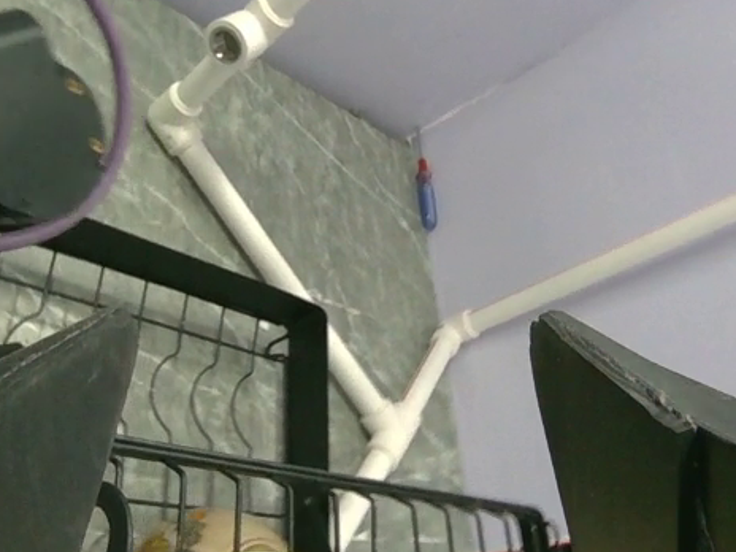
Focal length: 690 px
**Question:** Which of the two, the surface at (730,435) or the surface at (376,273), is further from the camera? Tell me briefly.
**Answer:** My answer is the surface at (376,273).

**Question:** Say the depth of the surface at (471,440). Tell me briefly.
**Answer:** It's about 77.3 centimetres away.

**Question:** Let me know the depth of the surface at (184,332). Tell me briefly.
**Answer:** Looks like 54.4 centimetres.

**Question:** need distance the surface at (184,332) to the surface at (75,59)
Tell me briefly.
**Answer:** About 25.6 centimetres, straight-line.

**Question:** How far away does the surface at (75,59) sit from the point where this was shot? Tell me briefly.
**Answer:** The depth is 57.7 centimetres.

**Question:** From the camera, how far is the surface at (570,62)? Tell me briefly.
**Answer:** Approximately 82.8 centimetres.

